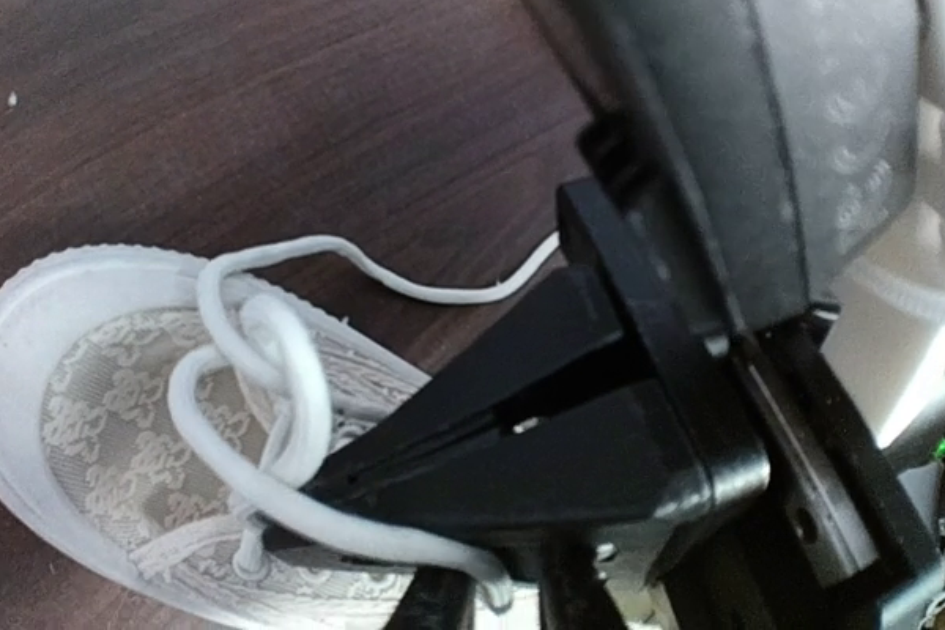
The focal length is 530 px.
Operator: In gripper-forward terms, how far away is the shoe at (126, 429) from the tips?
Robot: About 0.5 inches, forward only.
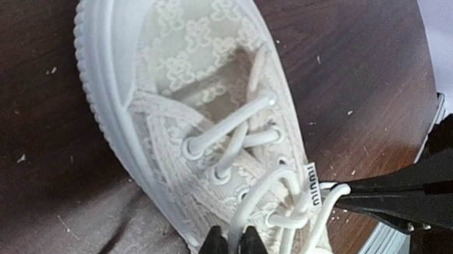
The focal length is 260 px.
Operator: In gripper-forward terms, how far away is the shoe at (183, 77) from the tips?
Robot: About 1.8 inches, forward only.
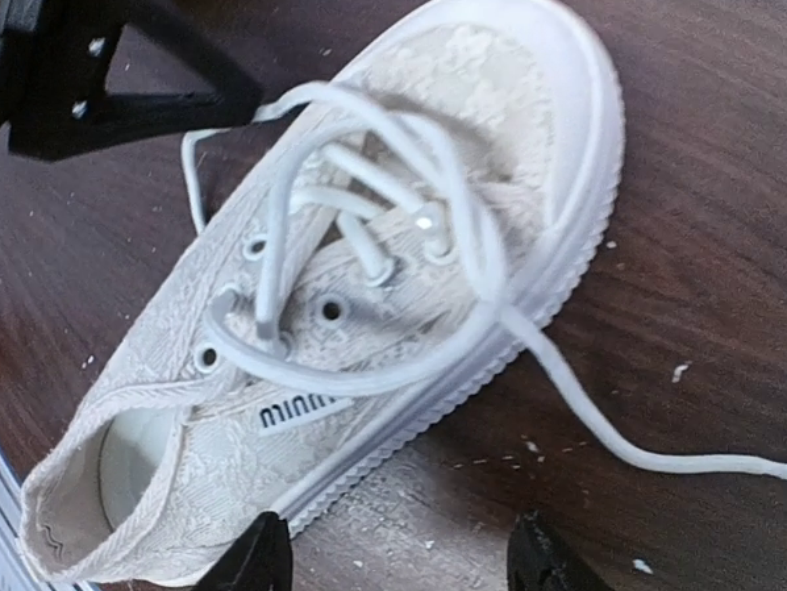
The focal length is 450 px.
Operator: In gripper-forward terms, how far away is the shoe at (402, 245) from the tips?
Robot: About 1.4 inches, forward only.
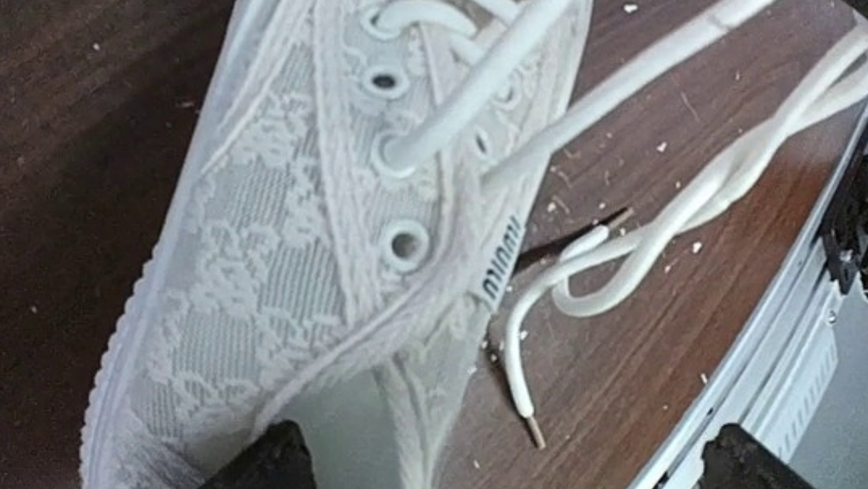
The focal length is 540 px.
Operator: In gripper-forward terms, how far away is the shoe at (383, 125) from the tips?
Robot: About 1.0 inches, forward only.
